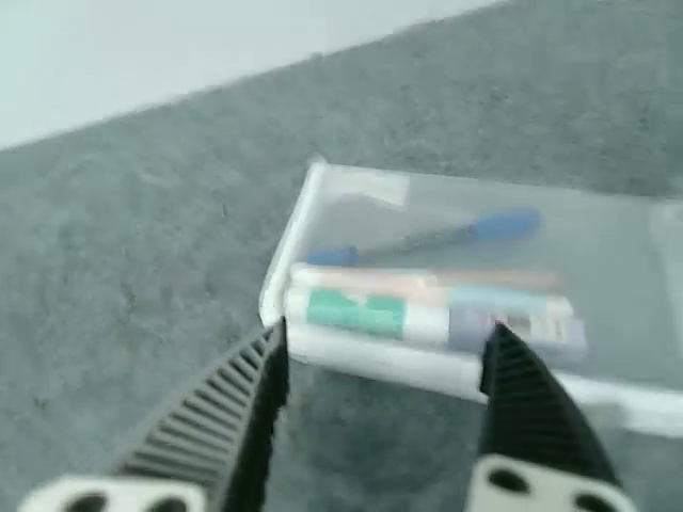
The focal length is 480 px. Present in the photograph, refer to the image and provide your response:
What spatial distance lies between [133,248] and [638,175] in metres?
0.288

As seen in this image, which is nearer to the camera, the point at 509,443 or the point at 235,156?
the point at 509,443

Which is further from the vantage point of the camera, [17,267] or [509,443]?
[17,267]

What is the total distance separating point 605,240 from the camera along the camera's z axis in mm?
240

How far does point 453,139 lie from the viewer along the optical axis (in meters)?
0.301

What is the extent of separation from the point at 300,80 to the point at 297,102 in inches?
1.05

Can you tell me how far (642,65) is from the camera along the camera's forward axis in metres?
0.319

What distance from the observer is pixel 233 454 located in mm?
82

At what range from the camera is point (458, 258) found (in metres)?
0.245

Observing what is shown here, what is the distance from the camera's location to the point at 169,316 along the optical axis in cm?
25.0

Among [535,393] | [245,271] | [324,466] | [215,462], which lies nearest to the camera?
[215,462]

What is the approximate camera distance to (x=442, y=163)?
28.8 cm

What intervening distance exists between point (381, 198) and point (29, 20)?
0.299m

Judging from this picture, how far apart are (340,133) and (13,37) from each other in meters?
0.260

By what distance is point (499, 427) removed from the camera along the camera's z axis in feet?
0.308

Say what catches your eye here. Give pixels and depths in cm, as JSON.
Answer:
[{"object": "pouch", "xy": [599, 310], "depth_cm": 21.8}, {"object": "green-labelled tube", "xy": [363, 313], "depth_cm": 20.7}]

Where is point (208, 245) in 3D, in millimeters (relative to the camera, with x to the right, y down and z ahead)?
(-76, -8, 276)

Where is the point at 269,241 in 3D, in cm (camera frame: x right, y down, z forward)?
(-4.0, -1.0, 26.9)
